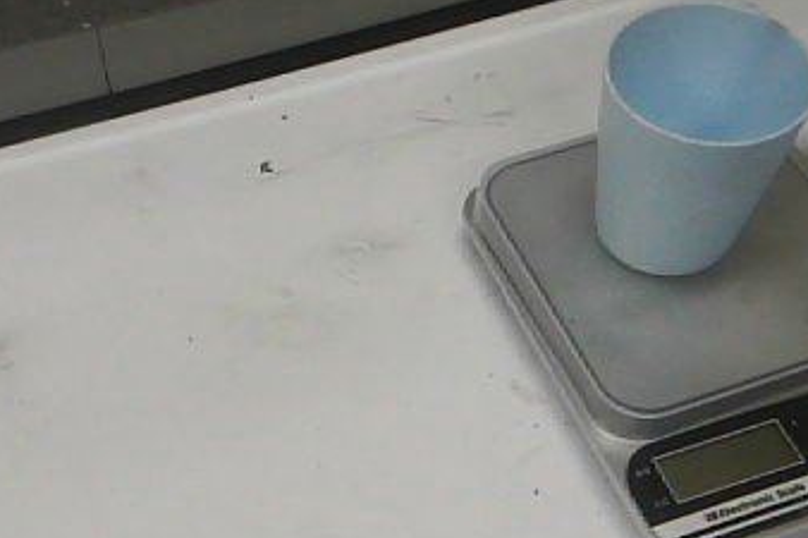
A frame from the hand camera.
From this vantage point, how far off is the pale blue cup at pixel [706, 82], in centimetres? roughly 45.8 cm
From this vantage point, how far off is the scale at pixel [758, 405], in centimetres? roughly 45.7 cm
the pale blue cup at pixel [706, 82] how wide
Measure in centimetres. roughly 6.5 cm
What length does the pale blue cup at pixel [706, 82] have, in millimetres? roughly 99 mm
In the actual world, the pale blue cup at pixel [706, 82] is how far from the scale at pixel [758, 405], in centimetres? roughly 12.7 cm
